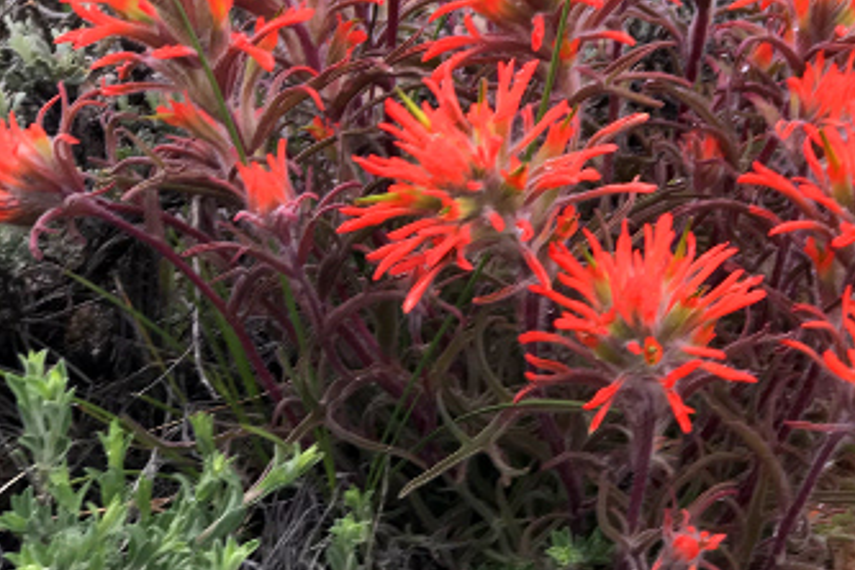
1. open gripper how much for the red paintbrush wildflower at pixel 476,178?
7.3 cm.
